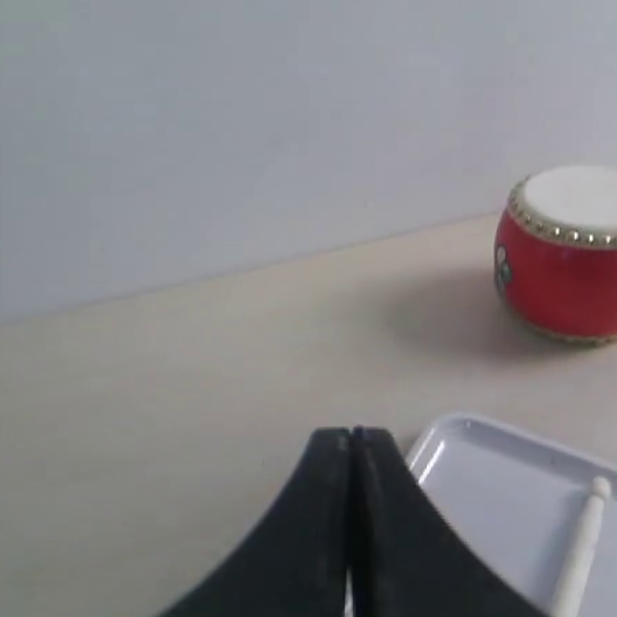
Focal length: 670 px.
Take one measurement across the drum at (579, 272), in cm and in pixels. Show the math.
True size ≈ 15.0 cm
Opposite edges: (567, 340), (599, 167)
Size in pixels = √((599 - 567)² + (340 - 167)²) = 176 px
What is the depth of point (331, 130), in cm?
62.4
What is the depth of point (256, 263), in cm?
68.4
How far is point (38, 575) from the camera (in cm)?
42.0
